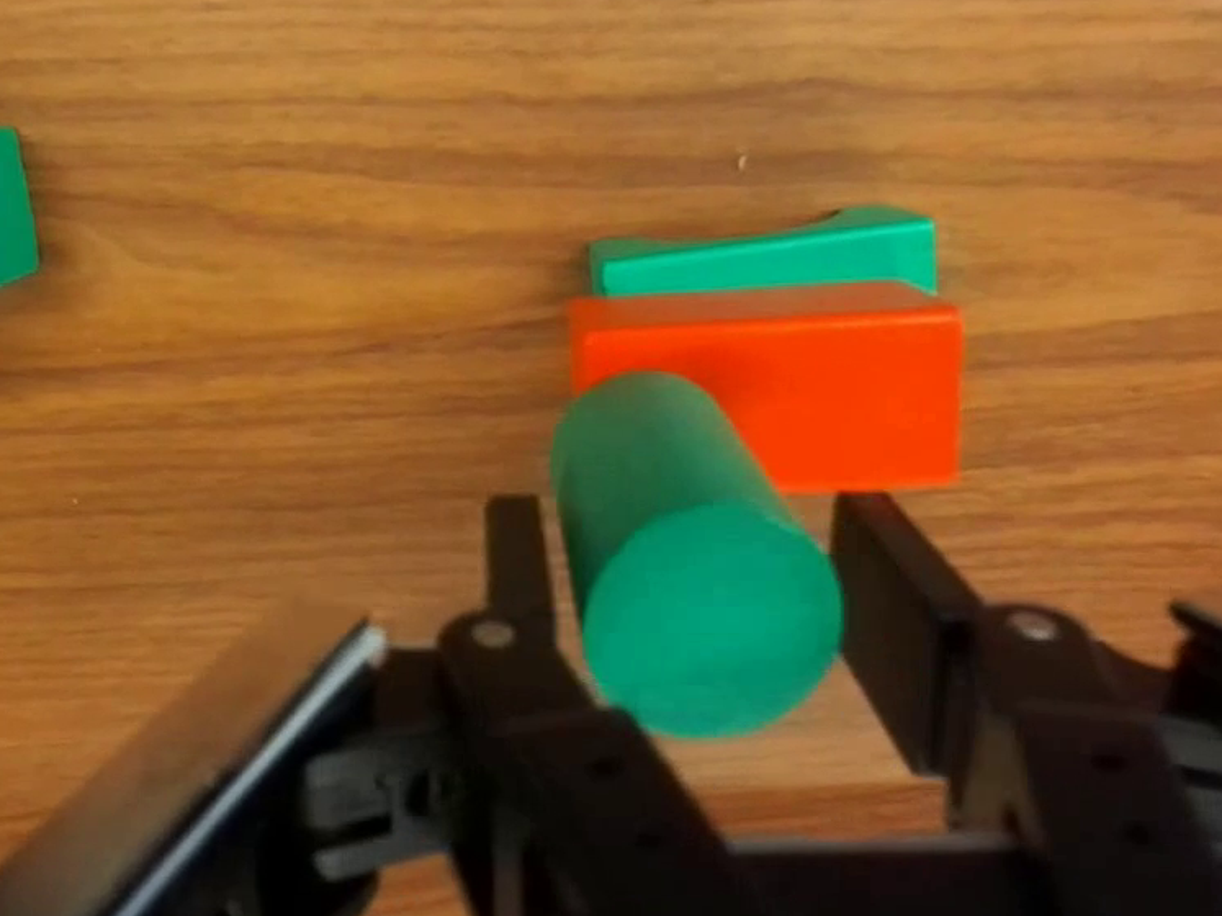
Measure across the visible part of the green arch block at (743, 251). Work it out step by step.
True size ≈ 6.3 cm
Edges: (588, 252), (936, 250)
Apparent size = √((936 − 588)² + (252 − 250)²) = 348 px
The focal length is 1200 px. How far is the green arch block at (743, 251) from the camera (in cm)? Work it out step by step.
Depth = focal length × true size ÷ apparent size = 1200 × 6.3 ÷ 348 = 21.7 cm
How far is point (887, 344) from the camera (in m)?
0.19
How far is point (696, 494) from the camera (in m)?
0.14
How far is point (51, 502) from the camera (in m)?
0.26
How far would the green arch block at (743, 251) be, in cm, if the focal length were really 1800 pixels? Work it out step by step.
Depth = focal length × true size ÷ apparent size = 1800 × 6.3 ÷ 348 = 32.6 cm
